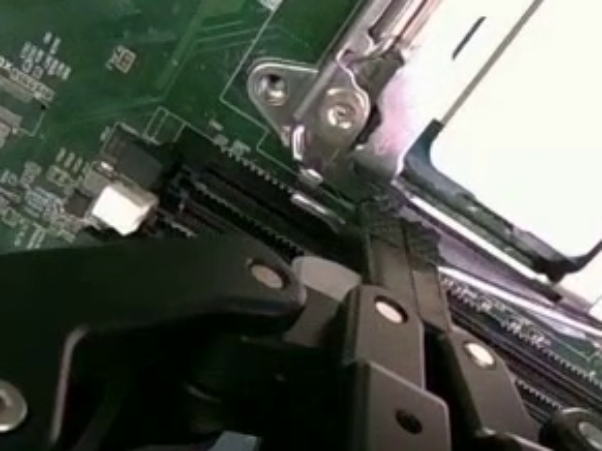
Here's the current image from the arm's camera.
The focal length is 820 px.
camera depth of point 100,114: 0.160 m
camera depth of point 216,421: 0.106 m
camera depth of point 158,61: 0.154 m
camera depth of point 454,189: 0.157 m
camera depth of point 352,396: 0.091 m
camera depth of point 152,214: 0.154 m
